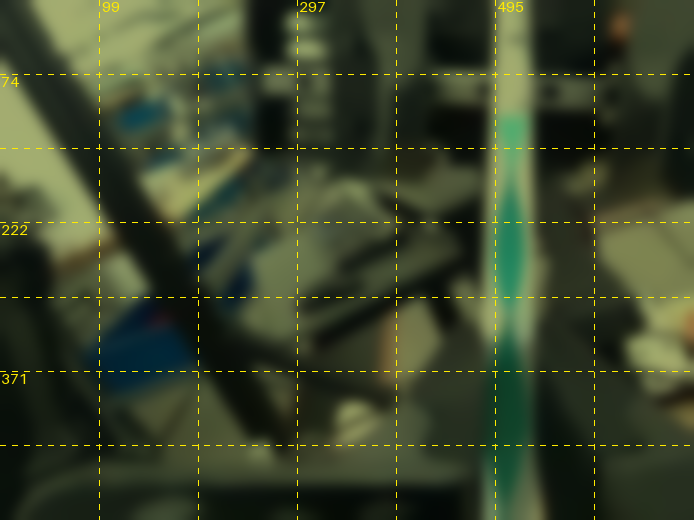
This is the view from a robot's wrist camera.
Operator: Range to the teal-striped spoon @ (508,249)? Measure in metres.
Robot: 0.10 m
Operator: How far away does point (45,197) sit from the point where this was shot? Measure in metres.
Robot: 3.76 m
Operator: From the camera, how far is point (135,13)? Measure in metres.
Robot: 4.30 m
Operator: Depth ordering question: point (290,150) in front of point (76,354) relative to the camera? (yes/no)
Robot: Yes
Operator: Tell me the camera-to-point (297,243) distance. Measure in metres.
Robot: 1.41 m
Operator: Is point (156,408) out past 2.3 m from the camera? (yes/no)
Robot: Yes
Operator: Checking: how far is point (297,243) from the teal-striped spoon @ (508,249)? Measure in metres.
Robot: 1.32 m
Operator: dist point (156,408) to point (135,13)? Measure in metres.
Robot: 2.77 m
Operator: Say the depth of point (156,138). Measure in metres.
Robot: 4.43 m
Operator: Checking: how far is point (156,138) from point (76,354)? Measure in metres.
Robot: 2.41 m
